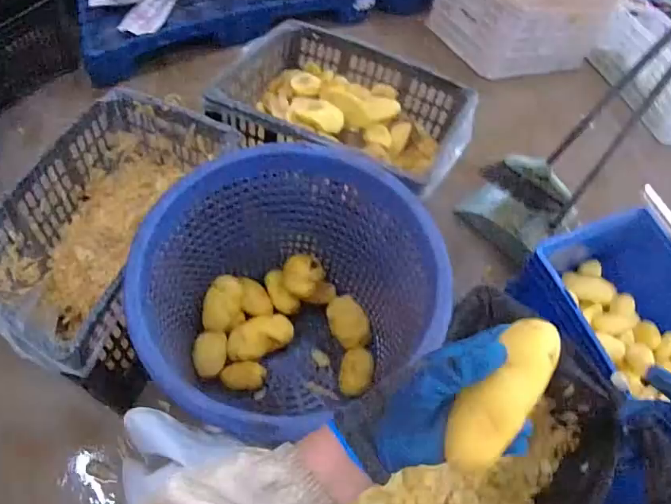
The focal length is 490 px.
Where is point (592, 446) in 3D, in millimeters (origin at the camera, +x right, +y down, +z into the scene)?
(418, 310, 672)

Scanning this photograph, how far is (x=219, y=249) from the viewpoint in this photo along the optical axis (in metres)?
0.881

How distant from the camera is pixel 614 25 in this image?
5.344ft

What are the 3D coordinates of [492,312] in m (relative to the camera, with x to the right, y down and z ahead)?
(0.250, 0.093, 0.748)

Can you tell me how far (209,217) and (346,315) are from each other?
14.33 inches

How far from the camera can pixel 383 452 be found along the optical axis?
1.100 ft

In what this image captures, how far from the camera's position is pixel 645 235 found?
981 mm

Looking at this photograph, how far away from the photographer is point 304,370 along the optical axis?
37.13 inches

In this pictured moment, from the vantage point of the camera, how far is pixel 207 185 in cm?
74.7

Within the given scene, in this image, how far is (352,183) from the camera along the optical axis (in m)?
0.819

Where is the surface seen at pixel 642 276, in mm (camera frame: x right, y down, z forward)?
(732, 32, 1009)

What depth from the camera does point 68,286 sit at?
964 millimetres

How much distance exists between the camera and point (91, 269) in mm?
953
